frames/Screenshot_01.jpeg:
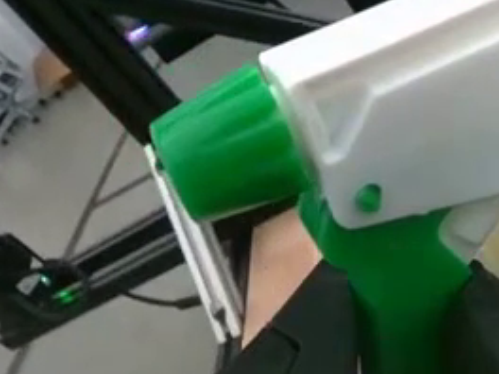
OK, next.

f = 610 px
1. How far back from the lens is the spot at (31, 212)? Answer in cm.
around 357.0 cm
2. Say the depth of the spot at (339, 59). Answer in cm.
around 7.6 cm
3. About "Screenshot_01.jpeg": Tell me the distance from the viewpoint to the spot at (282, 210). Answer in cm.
around 49.7 cm
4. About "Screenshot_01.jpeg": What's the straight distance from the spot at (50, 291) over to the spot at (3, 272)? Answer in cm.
around 4.6 cm
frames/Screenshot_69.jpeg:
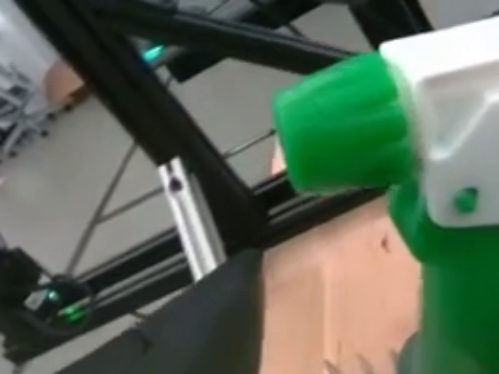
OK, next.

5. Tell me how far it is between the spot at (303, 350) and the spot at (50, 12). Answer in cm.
around 27.0 cm
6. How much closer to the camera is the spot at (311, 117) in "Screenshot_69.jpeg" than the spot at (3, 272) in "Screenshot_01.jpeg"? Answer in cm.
50.3 cm
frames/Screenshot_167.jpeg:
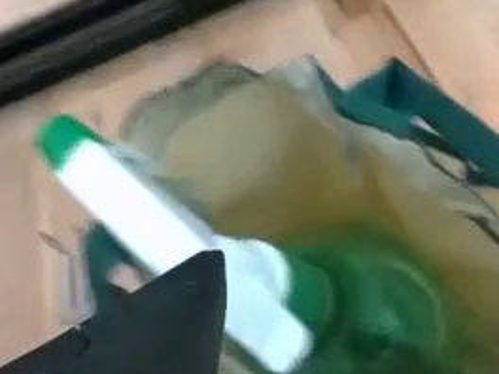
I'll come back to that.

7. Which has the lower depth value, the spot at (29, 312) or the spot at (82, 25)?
the spot at (29, 312)
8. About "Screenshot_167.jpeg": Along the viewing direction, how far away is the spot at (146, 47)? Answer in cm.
around 50.0 cm
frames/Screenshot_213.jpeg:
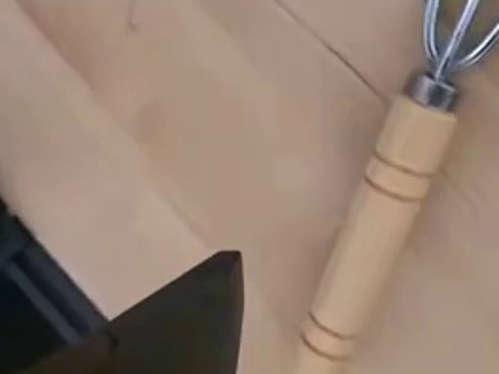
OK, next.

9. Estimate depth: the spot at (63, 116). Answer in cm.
around 20.7 cm
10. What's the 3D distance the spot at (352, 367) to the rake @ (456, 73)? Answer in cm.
around 9.9 cm
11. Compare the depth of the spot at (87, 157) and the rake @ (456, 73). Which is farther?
the spot at (87, 157)
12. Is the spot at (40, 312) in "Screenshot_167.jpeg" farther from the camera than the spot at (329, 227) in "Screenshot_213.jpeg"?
yes
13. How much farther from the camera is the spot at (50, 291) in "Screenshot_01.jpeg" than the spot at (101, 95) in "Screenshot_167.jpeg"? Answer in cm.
11.4 cm
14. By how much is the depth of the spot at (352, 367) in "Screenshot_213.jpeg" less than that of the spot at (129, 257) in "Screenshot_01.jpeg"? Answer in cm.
38.0 cm
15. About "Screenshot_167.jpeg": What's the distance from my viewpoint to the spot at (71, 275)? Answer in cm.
around 39.7 cm
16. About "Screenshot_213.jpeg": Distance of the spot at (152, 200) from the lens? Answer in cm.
around 20.4 cm
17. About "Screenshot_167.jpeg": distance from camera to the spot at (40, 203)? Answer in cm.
around 44.2 cm
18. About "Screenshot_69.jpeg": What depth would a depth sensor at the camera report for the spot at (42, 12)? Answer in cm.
around 40.7 cm
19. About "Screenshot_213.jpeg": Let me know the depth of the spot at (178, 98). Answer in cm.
around 18.9 cm
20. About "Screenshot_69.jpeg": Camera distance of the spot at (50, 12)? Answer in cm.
around 40.6 cm
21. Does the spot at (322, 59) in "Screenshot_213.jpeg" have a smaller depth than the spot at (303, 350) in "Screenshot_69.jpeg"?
yes
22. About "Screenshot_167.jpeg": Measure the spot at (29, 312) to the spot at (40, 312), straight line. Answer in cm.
around 0.8 cm
